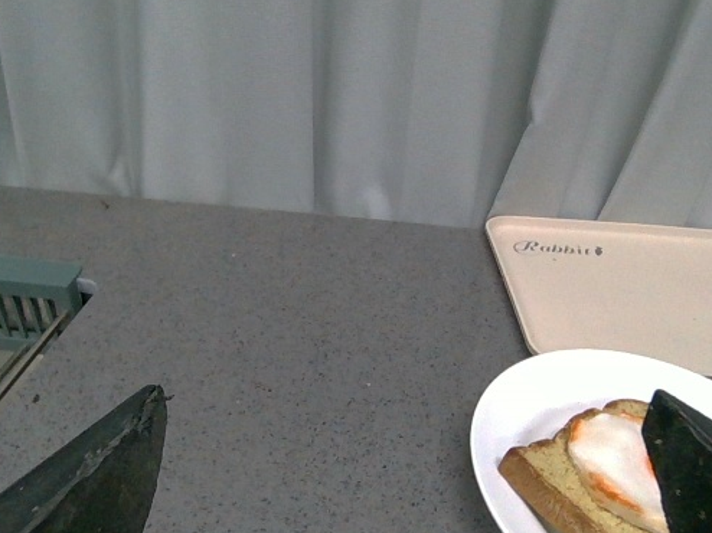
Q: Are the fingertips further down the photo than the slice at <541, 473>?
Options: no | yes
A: no
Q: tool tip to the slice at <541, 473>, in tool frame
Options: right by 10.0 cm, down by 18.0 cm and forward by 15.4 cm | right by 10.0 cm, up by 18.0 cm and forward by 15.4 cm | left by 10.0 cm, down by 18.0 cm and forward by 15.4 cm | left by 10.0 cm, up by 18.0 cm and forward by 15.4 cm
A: right by 10.0 cm, down by 18.0 cm and forward by 15.4 cm
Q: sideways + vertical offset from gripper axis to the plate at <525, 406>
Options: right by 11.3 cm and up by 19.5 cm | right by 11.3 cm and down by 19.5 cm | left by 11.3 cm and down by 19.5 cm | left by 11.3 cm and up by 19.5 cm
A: right by 11.3 cm and down by 19.5 cm
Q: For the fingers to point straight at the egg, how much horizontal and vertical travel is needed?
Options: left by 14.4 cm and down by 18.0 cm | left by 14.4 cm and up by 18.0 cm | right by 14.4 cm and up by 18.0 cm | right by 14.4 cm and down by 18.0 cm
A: right by 14.4 cm and down by 18.0 cm
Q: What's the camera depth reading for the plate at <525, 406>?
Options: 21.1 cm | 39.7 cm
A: 39.7 cm
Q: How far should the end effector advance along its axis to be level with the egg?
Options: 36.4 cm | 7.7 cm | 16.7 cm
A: 16.7 cm
